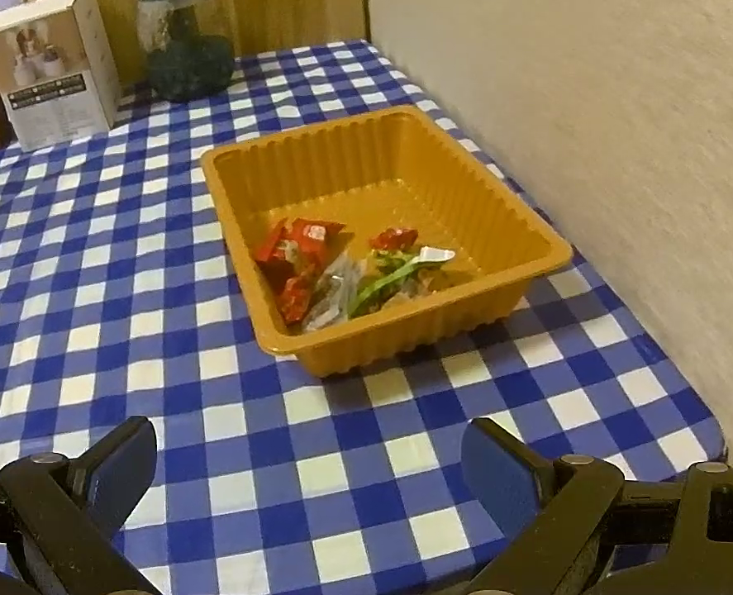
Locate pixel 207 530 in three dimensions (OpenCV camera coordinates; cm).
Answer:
(-9.0, 13.6, 33.3)

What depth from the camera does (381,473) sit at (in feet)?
1.178

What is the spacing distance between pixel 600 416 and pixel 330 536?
18.7 cm

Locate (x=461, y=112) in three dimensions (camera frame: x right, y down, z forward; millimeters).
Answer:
(110, -208, 676)

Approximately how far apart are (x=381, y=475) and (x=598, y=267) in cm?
25.7

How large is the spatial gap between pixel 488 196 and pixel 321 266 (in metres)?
0.143

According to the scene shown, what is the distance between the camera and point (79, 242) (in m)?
0.563

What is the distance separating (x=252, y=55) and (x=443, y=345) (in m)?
0.653

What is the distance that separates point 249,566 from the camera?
0.315 metres

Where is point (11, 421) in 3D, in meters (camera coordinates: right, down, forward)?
(-0.259, 0.094, 0.395)

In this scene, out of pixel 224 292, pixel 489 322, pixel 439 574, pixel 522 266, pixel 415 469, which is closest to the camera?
pixel 439 574

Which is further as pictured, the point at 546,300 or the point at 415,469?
the point at 546,300

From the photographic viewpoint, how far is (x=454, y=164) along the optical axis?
1.685 ft

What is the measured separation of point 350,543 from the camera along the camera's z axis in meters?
0.324

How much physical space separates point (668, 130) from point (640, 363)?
0.160 meters

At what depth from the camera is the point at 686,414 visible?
36.9 centimetres

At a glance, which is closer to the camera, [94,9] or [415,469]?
[415,469]

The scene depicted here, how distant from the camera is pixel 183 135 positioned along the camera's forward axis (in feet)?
2.356

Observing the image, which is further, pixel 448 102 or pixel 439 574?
pixel 448 102

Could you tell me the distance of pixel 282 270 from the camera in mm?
435

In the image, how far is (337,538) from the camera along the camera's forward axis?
0.327m

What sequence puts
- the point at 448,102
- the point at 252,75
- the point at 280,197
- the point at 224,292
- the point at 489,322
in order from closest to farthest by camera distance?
the point at 489,322, the point at 224,292, the point at 280,197, the point at 448,102, the point at 252,75

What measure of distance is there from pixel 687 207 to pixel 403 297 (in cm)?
20.4
